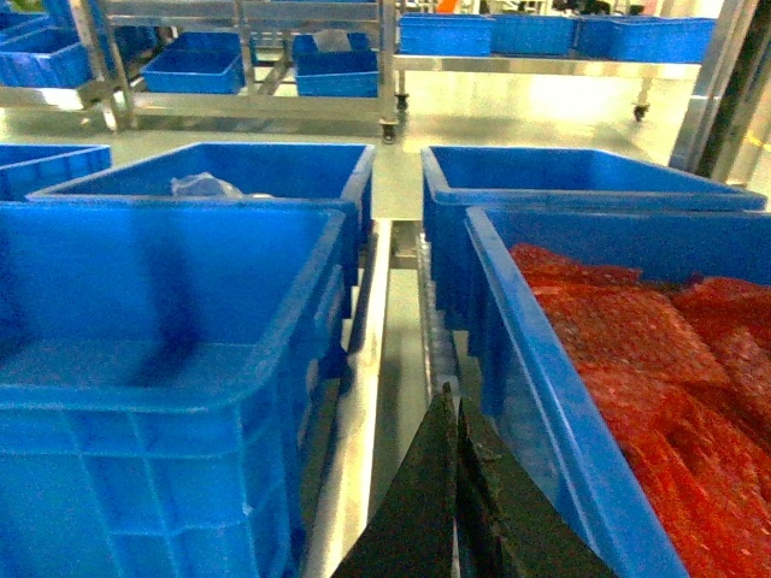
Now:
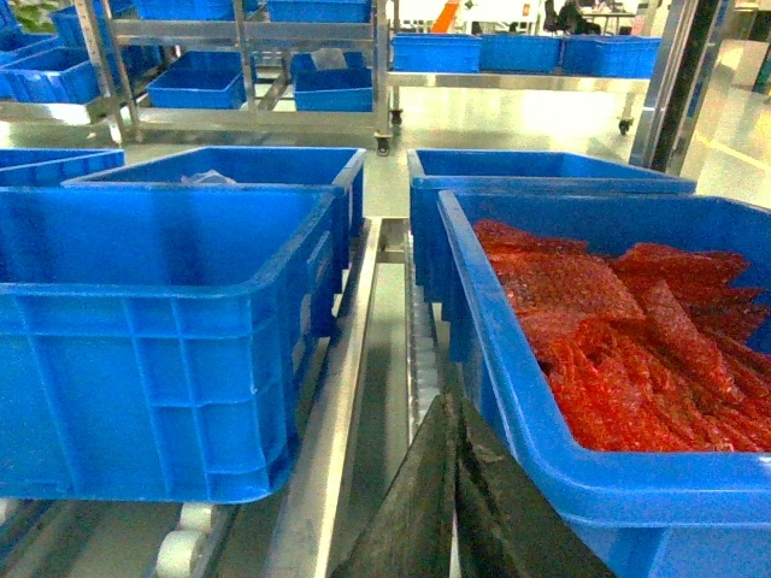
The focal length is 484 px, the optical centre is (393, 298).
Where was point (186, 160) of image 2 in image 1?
[176, 160]
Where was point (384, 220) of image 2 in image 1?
[395, 223]
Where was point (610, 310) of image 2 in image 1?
[684, 368]
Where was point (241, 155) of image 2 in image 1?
[237, 153]
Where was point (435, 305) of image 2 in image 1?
[459, 333]
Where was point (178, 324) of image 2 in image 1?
[142, 440]
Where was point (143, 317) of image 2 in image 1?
[94, 429]
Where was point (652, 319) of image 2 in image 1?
[736, 380]
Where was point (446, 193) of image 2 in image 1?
[475, 211]
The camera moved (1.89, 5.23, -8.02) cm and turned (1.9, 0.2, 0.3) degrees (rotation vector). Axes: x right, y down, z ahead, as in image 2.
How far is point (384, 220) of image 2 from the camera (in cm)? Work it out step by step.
Match in image 1: (395, 223)
Lens distortion: small
Corrected for the turn = (395, 223) rotated by (-1.9, -0.2, -0.3) degrees = (393, 239)
Parallax in y = 239 - 220 = 19 px
Pixels from centre = 239 - 298 = -59 px
Depth = (focal length * move down - pixels from centre * move ahead) / parallax = (484 * 5.23 - (-59) * (-8.02)) / 19 = (2531.32 - 473.18) / 19 = 2058.14 / 19 = 108.3 cm
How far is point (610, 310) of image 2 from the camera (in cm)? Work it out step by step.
Match in image 1: (684, 368)
Lens distortion: small
Corrected for the turn = (684, 368) rotated by (-1.9, -0.2, -0.3) degrees = (684, 383)
Parallax in x = 684 - 610 = 74 px
Pixels from centre = 684 - 393 = 291 px
Depth = (focal length * move right - pixels from centre * move ahead) / parallax = (484 * 1.89 - 291 * (-8.02)) / 74 = (914.76 - (-2333.82)) / 74 = 3248.58 / 74 = 43.9 cm
